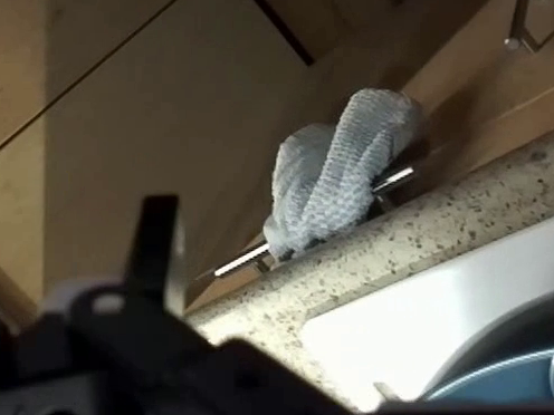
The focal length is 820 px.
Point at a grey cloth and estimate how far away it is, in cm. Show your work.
Location: (333, 158)
Endpoints: (275, 256), (380, 89)
Span in pixels = √((380 − 275)² + (256 − 89)²) = 197 px
Physical span ≈ 16.0 cm
Depth = focal length × physical span ÷ span in pixels = 820 × 16.0 ÷ 197 = 66.6 cm
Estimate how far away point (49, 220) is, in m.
0.808
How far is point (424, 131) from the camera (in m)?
0.660
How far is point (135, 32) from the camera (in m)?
1.040
